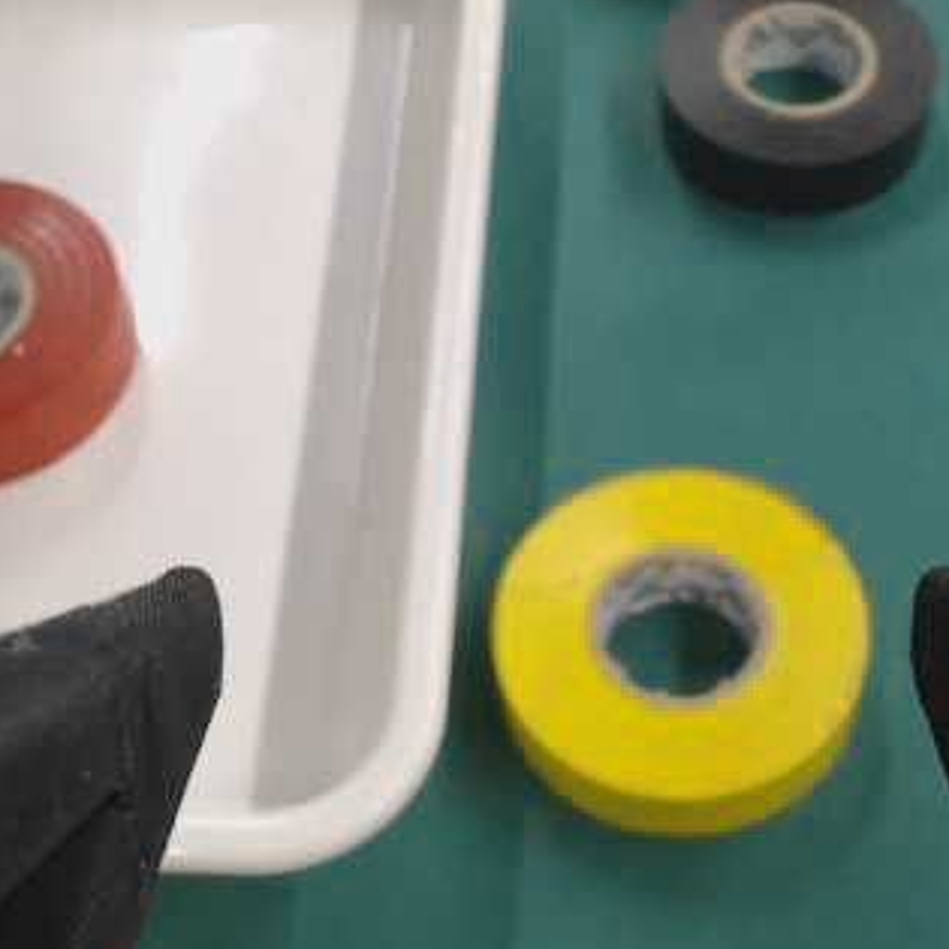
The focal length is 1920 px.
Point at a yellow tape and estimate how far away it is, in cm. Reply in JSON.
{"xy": [649, 763], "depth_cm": 36.7}
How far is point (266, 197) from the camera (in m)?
0.47
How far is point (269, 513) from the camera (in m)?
0.42
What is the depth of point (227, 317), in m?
0.45
